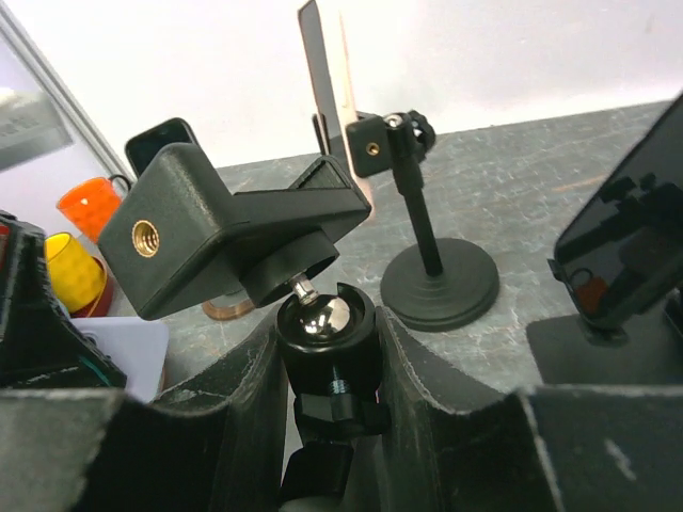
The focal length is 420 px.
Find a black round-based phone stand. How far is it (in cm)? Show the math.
Pixel: (446, 301)
Endpoints: (384, 303), (496, 266)
Span in the image = √((496 - 384)² + (303 - 266)²) = 118 px
True span ≈ 10.8 cm
Depth = focal length · true span / span in the image = 420 · 10.8 / 118 = 38.4 cm
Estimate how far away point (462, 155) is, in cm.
56.5
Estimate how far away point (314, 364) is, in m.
0.09
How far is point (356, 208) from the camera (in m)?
0.13
